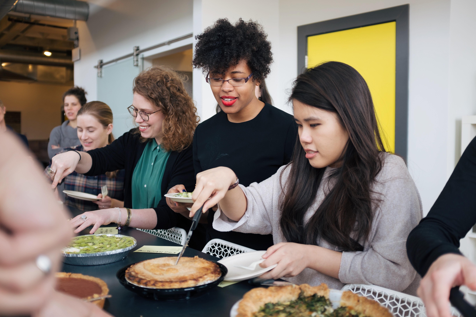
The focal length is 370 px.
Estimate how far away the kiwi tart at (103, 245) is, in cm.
132.4
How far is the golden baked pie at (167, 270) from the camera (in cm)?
97.4
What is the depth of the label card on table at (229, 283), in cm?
104.0
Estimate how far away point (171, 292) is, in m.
0.914
